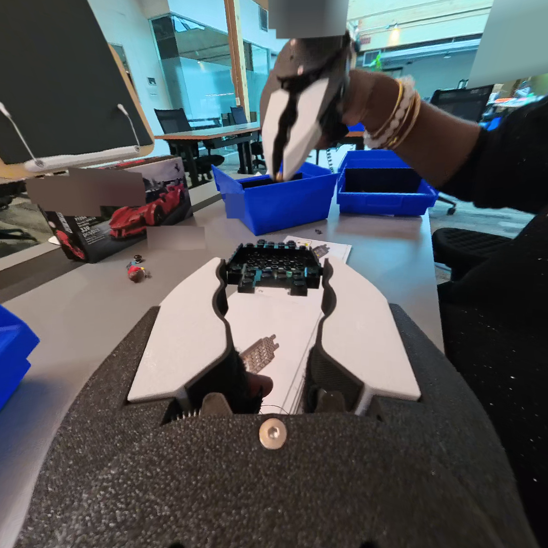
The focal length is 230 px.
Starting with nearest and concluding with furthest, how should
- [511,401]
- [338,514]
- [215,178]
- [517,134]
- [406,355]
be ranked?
1. [338,514]
2. [406,355]
3. [511,401]
4. [517,134]
5. [215,178]

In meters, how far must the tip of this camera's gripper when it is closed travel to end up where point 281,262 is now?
0.005

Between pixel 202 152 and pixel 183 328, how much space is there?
3.859 metres

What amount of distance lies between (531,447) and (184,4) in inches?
262.66

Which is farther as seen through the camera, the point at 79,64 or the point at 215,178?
the point at 215,178

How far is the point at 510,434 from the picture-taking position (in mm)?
165

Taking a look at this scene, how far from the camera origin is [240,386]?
195 millimetres

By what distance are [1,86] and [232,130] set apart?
8.583ft

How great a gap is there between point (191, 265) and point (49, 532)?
0.380 metres

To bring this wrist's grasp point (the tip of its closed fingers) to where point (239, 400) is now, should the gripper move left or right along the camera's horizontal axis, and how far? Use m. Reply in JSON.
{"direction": "left", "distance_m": 0.029}

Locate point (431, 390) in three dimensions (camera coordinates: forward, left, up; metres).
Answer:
(0.061, -0.042, -0.031)

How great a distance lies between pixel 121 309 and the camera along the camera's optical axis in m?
0.314

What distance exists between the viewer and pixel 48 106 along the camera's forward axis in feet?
1.351

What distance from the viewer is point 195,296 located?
3.79 inches

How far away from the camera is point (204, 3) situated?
4.458 meters

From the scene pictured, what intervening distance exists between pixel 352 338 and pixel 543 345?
9.07 inches

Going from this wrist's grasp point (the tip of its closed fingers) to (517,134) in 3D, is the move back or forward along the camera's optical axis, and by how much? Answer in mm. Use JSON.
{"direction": "forward", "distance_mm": 141}

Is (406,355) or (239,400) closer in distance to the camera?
(406,355)

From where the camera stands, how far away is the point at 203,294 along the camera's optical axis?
0.319 feet

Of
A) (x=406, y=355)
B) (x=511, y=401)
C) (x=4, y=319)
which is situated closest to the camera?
(x=406, y=355)

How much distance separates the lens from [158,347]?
0.074 meters

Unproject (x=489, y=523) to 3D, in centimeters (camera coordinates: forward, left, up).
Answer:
(4.1, -3.8, -4.4)

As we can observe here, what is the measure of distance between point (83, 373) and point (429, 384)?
302 millimetres

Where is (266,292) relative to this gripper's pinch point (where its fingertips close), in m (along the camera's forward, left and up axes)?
(0.183, 0.010, -0.035)

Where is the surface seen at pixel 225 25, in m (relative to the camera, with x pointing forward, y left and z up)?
(4.848, 1.014, 5.233)

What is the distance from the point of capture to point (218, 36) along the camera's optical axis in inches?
191.41

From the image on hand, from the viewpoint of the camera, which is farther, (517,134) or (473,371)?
(517,134)
